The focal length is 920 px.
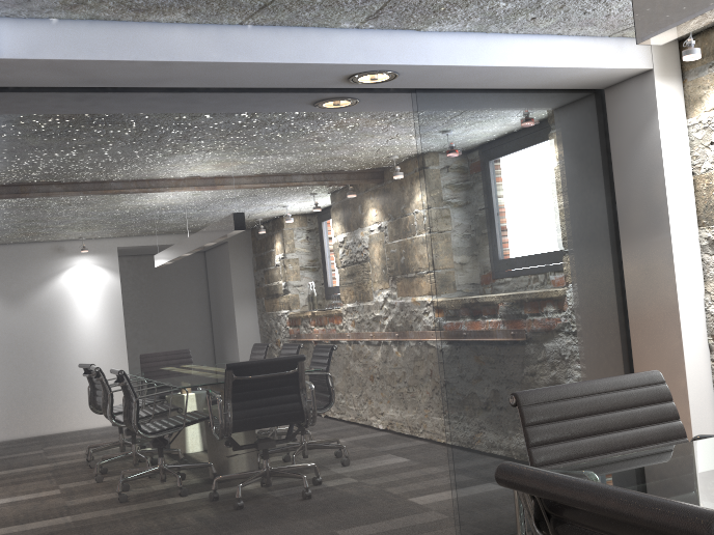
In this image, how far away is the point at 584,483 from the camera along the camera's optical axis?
118 cm

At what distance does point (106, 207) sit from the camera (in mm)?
3570

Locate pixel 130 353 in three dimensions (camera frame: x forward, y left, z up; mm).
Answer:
(3561, 861, -327)

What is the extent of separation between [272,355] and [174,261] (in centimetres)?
54

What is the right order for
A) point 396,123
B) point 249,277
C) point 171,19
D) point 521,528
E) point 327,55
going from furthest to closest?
1. point 396,123
2. point 249,277
3. point 327,55
4. point 171,19
5. point 521,528

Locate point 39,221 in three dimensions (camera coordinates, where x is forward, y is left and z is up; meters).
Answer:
(3.48, 1.17, 0.17)

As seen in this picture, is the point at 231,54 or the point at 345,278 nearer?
the point at 231,54

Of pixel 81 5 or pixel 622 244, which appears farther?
pixel 622 244

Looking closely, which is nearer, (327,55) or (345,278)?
(327,55)

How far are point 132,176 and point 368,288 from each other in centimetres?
106

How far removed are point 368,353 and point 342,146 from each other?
88 centimetres

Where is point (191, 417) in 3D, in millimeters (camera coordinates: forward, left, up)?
(3624, 643, -585)

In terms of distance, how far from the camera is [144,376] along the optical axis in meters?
3.57

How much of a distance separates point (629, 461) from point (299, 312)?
208 cm

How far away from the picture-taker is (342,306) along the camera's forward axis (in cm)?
388

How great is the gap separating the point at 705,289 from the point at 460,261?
1115 millimetres

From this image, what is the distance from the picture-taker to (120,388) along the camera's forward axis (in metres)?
3.54

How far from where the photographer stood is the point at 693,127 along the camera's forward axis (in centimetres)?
406

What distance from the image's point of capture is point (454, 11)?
135 inches

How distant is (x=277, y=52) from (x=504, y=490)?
2.12 meters

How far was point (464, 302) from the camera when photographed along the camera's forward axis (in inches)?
160

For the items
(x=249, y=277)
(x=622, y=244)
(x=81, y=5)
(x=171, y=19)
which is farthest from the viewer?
(x=622, y=244)

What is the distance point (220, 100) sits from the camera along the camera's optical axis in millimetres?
3758
